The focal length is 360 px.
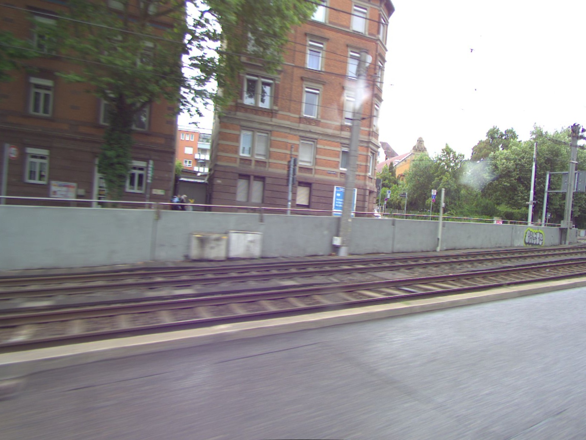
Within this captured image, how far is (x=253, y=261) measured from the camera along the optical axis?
11.7 m

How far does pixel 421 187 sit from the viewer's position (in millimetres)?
52111

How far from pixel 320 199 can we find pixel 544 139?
3649 cm

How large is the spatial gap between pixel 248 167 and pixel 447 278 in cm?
1732

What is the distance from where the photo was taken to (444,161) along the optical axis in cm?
4742

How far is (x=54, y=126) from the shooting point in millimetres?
21579

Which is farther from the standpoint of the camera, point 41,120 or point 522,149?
point 522,149

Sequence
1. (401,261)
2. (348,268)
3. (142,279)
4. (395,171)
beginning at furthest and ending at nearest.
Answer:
(395,171) > (401,261) > (348,268) > (142,279)

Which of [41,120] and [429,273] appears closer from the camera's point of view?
[429,273]

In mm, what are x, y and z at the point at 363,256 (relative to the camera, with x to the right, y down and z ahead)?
(2595, 1281, 13075)

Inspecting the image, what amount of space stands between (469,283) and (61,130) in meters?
23.0

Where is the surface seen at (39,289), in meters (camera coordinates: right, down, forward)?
(-4.95, 1.31, 7.24)

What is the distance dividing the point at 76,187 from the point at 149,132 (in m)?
5.28

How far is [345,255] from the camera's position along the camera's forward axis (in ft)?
43.6

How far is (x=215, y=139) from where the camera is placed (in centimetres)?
2562

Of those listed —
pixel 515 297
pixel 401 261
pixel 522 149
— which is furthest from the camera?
pixel 522 149

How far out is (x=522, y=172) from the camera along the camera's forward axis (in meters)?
44.5

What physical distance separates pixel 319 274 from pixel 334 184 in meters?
17.7

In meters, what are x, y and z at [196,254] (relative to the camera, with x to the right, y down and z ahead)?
(-3.06, 1.06, 11.51)

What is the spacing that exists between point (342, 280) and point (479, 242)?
13.5 metres

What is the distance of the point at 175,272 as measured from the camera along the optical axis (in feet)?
32.2

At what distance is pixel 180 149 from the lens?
79700 mm

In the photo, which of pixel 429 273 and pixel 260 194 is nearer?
pixel 429 273
